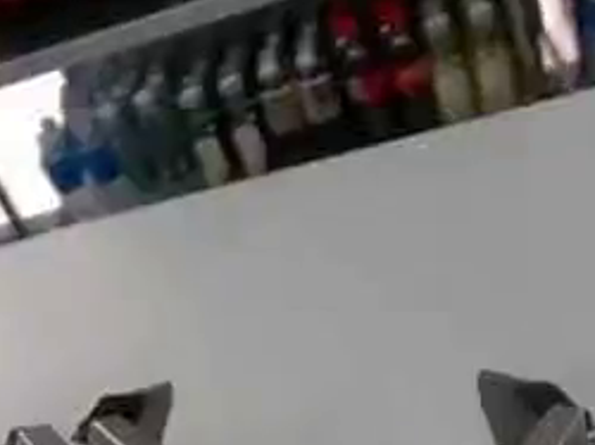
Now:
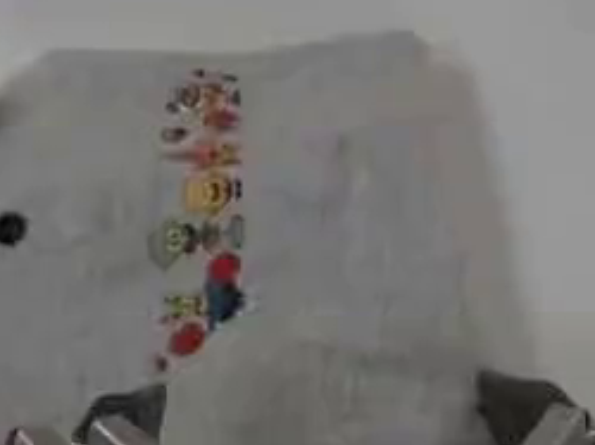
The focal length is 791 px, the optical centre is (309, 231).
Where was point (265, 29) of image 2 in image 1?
[474, 264]
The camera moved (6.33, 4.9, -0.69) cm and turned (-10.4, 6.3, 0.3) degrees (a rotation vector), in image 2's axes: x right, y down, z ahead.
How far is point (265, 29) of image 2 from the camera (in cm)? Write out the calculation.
In image 1: (474, 264)
Lens distortion: small
Corrected for the turn = (474, 264) rotated by (10.4, -6.3, -0.3) degrees = (386, 120)
Shift in x = 386 - 265 = 121 px
Pixels from centre = 386 - 309 = 77 px
Depth = (focal length * move right - pixels from centre * move ahead) / shift = (791 * 6.33 - 77 * (-0.69)) / 121 = (5007.03 - (-53.13)) / 121 = 5060.16 / 121 = 41.8 cm
